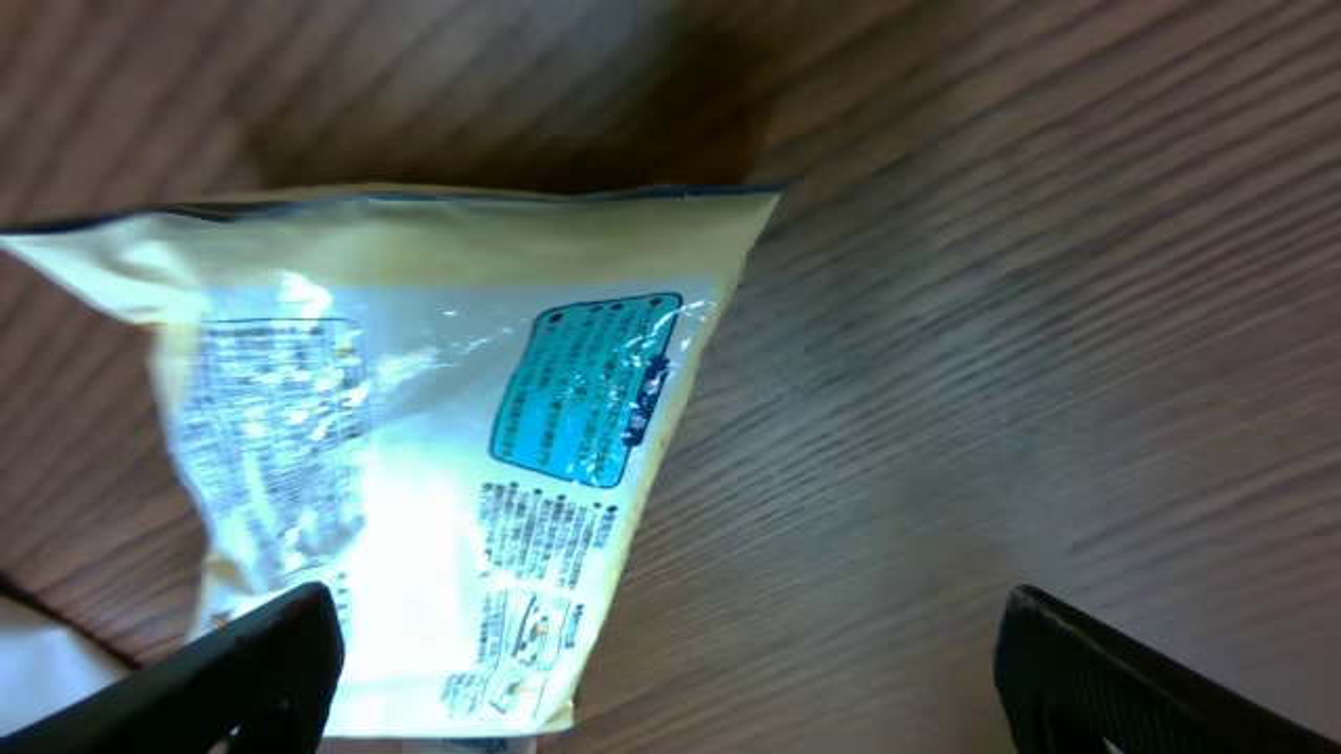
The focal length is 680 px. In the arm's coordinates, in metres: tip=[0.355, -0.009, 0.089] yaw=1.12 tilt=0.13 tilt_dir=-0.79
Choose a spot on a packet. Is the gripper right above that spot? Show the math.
Packet: at (430, 342)
Where the gripper would land: (682, 317)
Offset right in the image ≈ -0.047 m
Offset up in the image ≈ 0.017 m (measured parallel to the ground, though from here the point appears below the landing spot)
Image right, in the arm's axes = (cos(yaw), sin(yaw)) = (cos(1.12), sin(1.12)) = (0.436, 0.900)
Image up, in the arm's axes = (-sin(yaw), cos(yaw)) = (-0.900, 0.436)
Move = offset right × image right + offset up × image up = -0.047 × (0.436, 0.900) + 0.017 × (-0.900, 0.436) = (-0.036, -0.035) m
Goal = tip + move = (0.355, -0.009) + (-0.036, -0.035) = (0.319, -0.044) m
Distance to move = √((-0.036)² + (-0.035)²) = 0.050 m
Lined up (within 0.02 m)? 0.050 ≥ 0.02, so no
